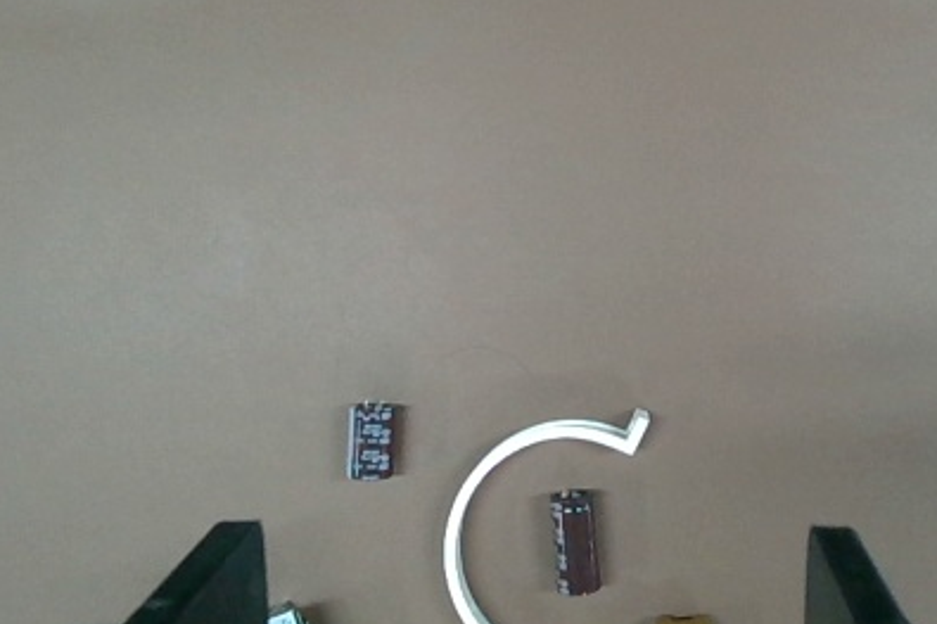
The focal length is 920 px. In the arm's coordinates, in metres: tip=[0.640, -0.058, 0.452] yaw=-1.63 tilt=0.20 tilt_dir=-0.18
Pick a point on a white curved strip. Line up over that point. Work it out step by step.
White curved strip: pixel (563, 430)
Where the gripper would land: (565, 399)
Error right in the picture ~ -0.002 m
Error up in the picture ~ -0.019 m
Picture right, in the arm's axes = (cos(yaw), sin(yaw)) = (cos(-1.63), sin(-1.63)) = (-0.059, -0.998)
Picture up, in the arm's axes = (-sin(yaw), cos(yaw)) = (0.998, -0.059)
Move = error right * picture right + error up * picture up = -0.002 * (-0.059, -0.998) + (-0.019) * (0.998, -0.059) = (-0.019, 0.003) m
Target = tip + move = (0.640, -0.058) + (-0.019, 0.003) = (0.621, -0.055) m
Length of the move = sqrt((-0.019)**2 + 0.003**2) = 0.019 m
Lined up to begin with (within 0.02 m)? 0.019 < 0.02, so yes
